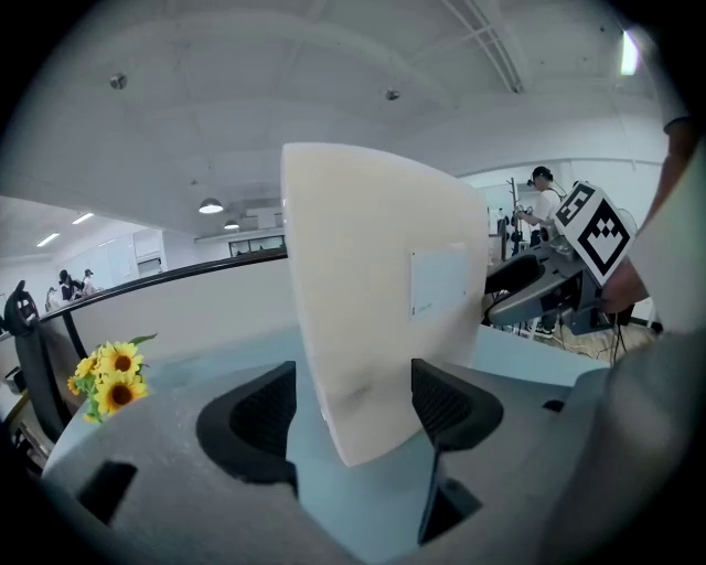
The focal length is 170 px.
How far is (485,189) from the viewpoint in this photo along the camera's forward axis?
10.537 feet

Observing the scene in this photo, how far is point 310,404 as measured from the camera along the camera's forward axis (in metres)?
0.252

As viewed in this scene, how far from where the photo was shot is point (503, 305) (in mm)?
141

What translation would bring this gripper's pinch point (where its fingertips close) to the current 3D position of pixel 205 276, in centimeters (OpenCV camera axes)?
(-44.6, -6.2, 29.2)

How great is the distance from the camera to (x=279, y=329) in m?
0.540

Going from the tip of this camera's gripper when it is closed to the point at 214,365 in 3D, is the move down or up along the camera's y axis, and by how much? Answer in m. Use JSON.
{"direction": "down", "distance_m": 0.179}

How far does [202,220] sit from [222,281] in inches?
267.07

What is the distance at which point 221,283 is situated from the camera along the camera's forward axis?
0.429 meters

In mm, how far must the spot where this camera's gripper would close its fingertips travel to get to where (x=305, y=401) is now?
245

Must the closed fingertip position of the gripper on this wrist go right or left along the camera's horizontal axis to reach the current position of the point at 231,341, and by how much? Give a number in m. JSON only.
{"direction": "left", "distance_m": 0.407}

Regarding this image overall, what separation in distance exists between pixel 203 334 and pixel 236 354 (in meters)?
0.148

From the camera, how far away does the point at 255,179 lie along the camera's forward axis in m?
3.893

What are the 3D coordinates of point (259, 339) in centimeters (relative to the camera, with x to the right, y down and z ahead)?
(-29.8, 19.5, 47.8)

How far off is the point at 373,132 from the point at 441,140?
1.498 m

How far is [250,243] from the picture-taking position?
20.599 ft

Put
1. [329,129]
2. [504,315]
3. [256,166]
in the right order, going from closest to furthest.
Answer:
[504,315] < [329,129] < [256,166]

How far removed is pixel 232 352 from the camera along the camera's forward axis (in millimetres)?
402

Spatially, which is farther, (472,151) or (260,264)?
(472,151)

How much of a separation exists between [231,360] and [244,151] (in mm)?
4338

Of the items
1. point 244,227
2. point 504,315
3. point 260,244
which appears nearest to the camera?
point 504,315

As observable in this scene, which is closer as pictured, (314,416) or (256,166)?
(314,416)

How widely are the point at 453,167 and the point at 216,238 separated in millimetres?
7666

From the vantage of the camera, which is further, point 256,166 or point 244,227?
point 244,227

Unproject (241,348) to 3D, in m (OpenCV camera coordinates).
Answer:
(-0.336, 0.209, 0.426)

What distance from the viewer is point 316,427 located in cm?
20.6

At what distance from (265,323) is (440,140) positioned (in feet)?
12.857

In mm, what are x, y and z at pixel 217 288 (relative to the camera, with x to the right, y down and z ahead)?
(-409, 29, 425)
